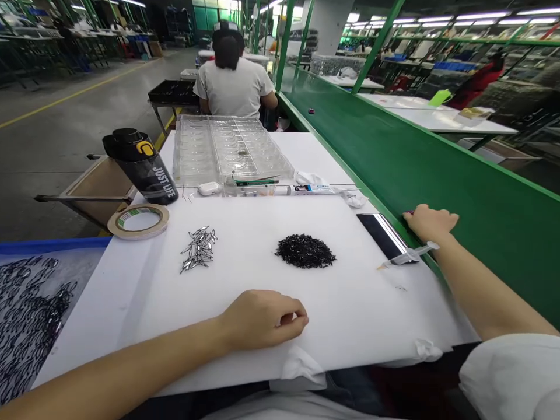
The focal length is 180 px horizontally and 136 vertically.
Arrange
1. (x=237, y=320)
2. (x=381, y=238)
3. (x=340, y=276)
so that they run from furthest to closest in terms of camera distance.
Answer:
(x=381, y=238) > (x=340, y=276) > (x=237, y=320)

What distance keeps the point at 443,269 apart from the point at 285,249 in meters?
0.28

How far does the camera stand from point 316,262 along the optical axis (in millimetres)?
333

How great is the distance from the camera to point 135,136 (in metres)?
0.28

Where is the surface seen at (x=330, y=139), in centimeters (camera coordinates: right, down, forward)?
(21.6, -40.9, 83.8)

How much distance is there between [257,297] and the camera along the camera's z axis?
0.746ft

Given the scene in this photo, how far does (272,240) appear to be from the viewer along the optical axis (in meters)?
0.36

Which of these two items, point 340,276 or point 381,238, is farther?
point 381,238

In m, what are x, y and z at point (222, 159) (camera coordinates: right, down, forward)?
(-0.179, -0.206, 0.548)

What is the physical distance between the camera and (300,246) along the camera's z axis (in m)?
0.34

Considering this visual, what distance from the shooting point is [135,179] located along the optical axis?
1.103 feet

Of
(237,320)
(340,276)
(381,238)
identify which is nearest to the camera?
(237,320)

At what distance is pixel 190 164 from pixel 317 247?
17.28 inches

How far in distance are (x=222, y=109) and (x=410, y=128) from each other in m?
1.05

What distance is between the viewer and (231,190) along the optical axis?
450mm

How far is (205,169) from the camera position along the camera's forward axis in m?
0.51

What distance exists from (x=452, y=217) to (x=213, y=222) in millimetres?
510

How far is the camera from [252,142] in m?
0.65

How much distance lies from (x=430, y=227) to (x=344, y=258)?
0.21 metres

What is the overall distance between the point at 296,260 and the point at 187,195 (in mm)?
326

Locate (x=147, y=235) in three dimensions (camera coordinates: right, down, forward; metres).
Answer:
(-0.257, 0.066, 0.330)
